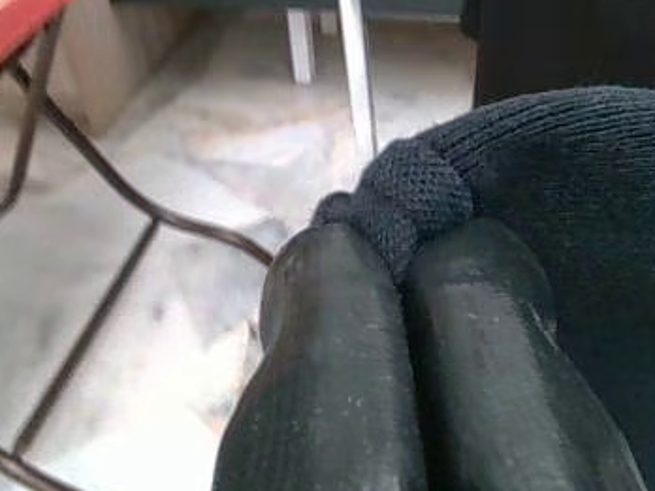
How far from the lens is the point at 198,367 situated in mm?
1067

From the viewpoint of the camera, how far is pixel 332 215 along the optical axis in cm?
9.6

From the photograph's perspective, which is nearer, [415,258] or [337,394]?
[337,394]

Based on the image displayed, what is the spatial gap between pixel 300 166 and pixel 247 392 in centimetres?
137.2

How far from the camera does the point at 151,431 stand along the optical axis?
990 millimetres

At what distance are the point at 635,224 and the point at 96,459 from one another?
3.167 ft

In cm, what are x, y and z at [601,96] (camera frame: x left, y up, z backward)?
(-3.4, 1.8, -9.2)

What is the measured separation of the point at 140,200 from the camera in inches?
43.51

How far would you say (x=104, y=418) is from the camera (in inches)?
39.71

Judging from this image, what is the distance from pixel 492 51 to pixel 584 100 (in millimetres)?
757

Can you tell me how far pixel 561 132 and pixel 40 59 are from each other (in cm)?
96.8

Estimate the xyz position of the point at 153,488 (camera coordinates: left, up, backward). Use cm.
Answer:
(21.0, -29.2, -92.9)

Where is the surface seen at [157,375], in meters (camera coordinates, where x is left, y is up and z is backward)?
(0.236, -0.178, -1.058)

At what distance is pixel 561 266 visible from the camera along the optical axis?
0.314 ft

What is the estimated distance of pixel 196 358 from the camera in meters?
1.079

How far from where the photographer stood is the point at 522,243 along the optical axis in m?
0.089

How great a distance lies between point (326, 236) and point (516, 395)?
3.2cm

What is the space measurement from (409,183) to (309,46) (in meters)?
1.536

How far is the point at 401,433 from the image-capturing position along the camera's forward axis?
0.058m
